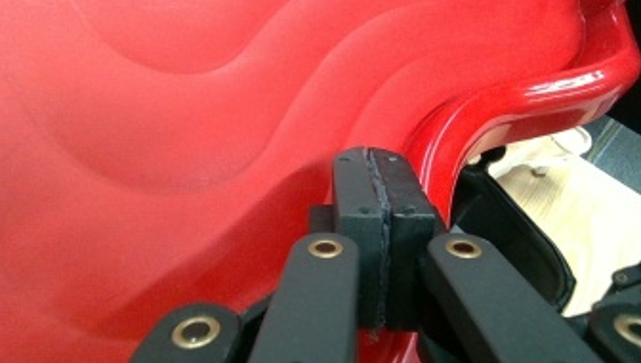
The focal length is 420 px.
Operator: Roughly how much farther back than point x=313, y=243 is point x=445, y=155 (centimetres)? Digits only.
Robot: 4.2
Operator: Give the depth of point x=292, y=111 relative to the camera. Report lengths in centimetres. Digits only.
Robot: 13.1
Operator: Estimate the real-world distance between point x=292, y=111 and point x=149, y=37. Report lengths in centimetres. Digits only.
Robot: 4.5
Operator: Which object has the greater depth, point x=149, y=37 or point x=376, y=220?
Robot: point x=149, y=37
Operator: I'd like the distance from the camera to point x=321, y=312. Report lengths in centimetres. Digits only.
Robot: 5.9
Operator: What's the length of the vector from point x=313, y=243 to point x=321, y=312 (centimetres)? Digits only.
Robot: 1.8
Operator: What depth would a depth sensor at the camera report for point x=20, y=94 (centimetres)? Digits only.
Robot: 9.7
